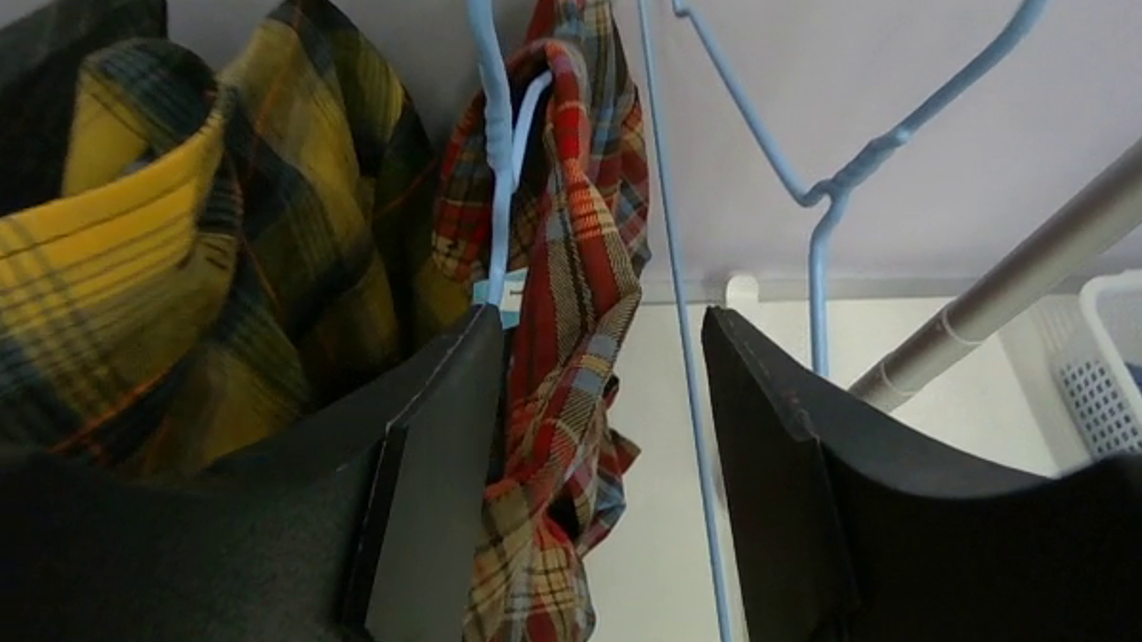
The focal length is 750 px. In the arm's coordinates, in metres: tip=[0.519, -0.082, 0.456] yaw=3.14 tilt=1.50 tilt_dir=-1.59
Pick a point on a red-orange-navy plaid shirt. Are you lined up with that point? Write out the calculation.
Red-orange-navy plaid shirt: pixel (545, 444)
Going straight down, the gripper lands at: (575, 401)
Offset right in the image ≈ -0.007 m
Offset up in the image ≈ -0.012 m
Image right, in the arm's axes = (cos(yaw), sin(yaw)) = (cos(3.14), sin(3.14)) = (-1.000, 0.002)
Image up, in the arm's axes = (-sin(yaw), cos(yaw)) = (-0.002, -1.000)
Move = offset right × image right + offset up × image up = -0.007 × (-1.000, 0.002) + (-0.012) × (-0.002, -1.000) = (0.007, 0.012) m
Goal = tip + move = (0.519, -0.082) + (0.007, 0.012) = (0.526, -0.070) m
Distance to move = √(0.007² + 0.012²) = 0.014 m
Lined up (within 0.02 m)? 0.014 < 0.02, so yes
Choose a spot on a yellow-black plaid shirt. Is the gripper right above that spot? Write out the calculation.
Yellow-black plaid shirt: pixel (214, 234)
Going straight down, the gripper lands at: (575, 401)
Offset right in the image ≈ -0.088 m
Offset up in the image ≈ 0.028 m
Image right, in the arm's axes = (cos(yaw), sin(yaw)) = (cos(3.14), sin(3.14)) = (-1.000, 0.002)
Image up, in the arm's axes = (-sin(yaw), cos(yaw)) = (-0.002, -1.000)
Move = offset right × image right + offset up × image up = -0.088 × (-1.000, 0.002) + 0.028 × (-0.002, -1.000) = (0.088, -0.028) m
Goal = tip + move = (0.519, -0.082) + (0.088, -0.028) = (0.607, -0.110) m
Distance to move = √(0.088² + (-0.028)²) = 0.092 m
Lined up (within 0.02 m)? 0.092 ≥ 0.02, so no
